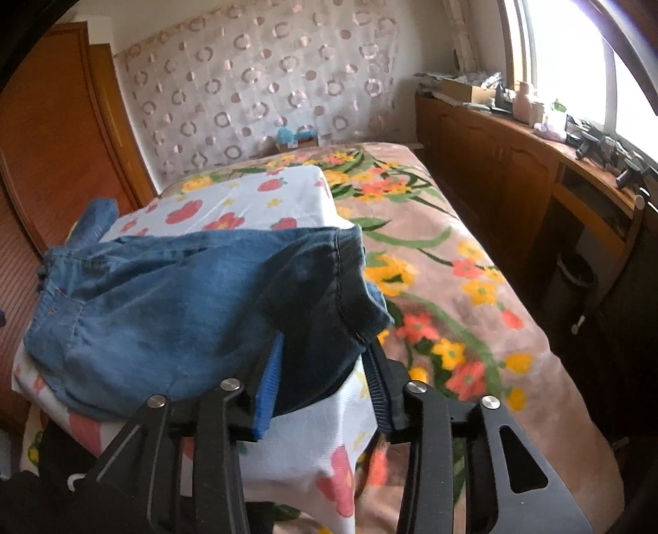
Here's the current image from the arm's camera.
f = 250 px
1. Say how far the wooden sideboard at (514, 164) is from the small box at (296, 138).
1538mm
2. closer one? the pants at (173, 304) / the floral blanket at (444, 279)
the pants
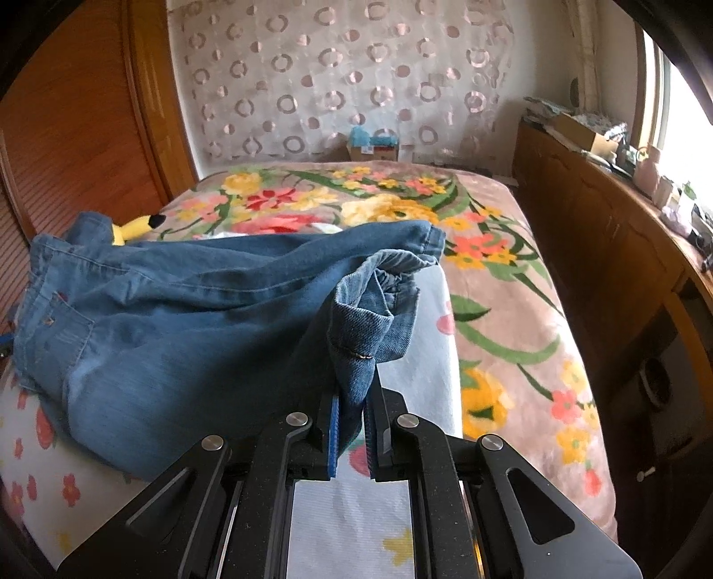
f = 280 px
3. Say how far the jeans at (187, 312) is from the bed at (513, 276).
693mm
4. closer one? the spot at pixel (480, 157) / the bed at (513, 276)
the bed at (513, 276)
